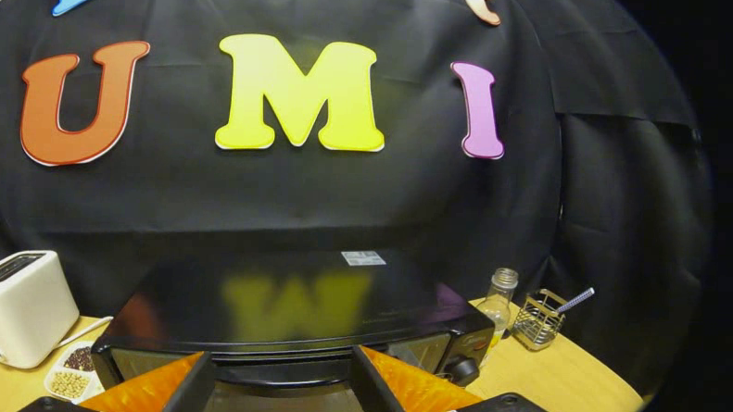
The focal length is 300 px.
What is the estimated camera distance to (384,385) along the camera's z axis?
0.100 m

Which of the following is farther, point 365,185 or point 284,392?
point 365,185

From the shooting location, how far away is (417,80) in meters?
0.629

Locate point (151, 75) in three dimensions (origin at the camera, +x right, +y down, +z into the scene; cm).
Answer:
(-38.2, -30.5, 40.6)

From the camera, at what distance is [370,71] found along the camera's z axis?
58.8 cm

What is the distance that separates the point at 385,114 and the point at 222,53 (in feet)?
1.183

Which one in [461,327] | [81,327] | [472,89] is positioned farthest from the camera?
[472,89]

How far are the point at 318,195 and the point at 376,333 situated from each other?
0.406 metres

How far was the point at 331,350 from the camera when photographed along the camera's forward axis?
0.173 metres

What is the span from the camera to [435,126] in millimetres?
646

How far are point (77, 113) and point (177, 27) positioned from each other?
0.289 metres

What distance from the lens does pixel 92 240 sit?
0.379m

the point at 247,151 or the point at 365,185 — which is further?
the point at 365,185

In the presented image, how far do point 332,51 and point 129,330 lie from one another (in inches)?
25.09

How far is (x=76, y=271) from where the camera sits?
36.0 cm

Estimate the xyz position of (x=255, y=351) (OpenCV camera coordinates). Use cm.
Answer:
(-6.6, 10.5, 15.7)

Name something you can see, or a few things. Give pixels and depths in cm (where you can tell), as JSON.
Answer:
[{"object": "small bottle", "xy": [499, 299], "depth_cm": 35.5}, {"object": "white toaster", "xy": [15, 306]}, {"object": "wire holder", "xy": [538, 319]}, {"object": "dark handle", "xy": [279, 373], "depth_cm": 14.8}, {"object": "black electric oven", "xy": [288, 304], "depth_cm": 22.8}]

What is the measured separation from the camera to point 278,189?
53.6cm
